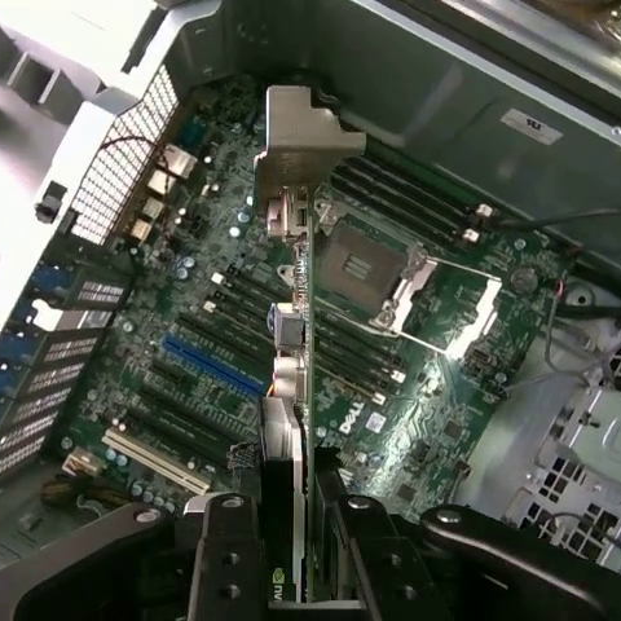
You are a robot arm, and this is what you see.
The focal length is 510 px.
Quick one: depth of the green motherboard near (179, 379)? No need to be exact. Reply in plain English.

Its depth is about 37 centimetres.

